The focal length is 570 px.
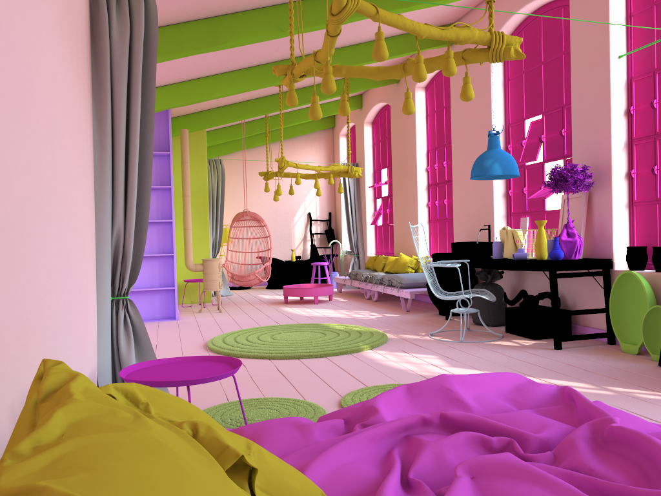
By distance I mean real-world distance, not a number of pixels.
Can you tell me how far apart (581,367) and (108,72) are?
404cm

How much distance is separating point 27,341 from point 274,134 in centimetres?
1239

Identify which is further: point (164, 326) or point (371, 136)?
point (371, 136)

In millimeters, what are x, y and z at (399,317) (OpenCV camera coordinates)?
(933, 844, 7695)

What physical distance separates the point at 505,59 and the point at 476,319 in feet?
11.8

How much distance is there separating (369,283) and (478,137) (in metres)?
3.13

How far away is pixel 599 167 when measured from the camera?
5590 millimetres

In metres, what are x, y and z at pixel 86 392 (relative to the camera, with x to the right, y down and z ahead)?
(-0.48, 0.27, 1.12)

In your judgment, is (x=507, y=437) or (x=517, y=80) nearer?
(x=507, y=437)

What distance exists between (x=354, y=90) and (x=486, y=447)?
881cm

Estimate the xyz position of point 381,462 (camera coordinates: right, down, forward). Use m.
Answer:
(0.16, 0.65, 1.80)

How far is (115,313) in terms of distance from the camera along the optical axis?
3.47 m

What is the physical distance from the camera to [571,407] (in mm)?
2245

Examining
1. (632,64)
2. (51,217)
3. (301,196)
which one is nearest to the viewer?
(51,217)

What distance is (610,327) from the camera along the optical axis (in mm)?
5414

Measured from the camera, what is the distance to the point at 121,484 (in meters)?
0.78

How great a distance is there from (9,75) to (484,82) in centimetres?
685

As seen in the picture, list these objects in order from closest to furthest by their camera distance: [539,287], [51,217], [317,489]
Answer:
[317,489] → [51,217] → [539,287]

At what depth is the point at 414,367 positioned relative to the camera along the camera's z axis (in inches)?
185

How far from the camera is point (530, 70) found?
273 inches

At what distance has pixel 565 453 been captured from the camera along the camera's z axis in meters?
1.73

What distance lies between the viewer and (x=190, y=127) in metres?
9.19

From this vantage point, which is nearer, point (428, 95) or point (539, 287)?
point (539, 287)
